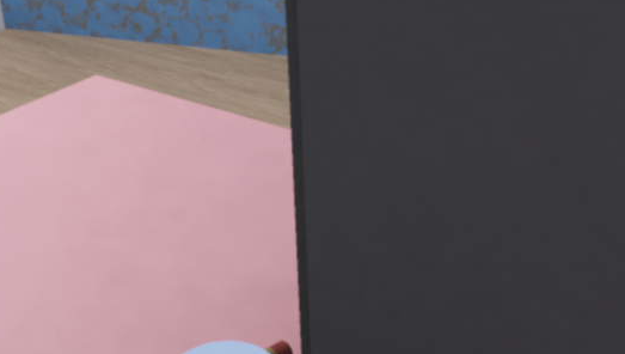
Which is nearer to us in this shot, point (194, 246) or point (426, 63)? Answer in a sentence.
I'd say point (426, 63).
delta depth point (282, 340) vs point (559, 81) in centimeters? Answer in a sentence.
It's 46.6 cm farther away.
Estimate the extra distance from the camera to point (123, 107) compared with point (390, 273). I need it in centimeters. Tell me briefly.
86.1 cm, approximately.
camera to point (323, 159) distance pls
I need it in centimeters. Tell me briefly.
Maybe 30.2 cm.
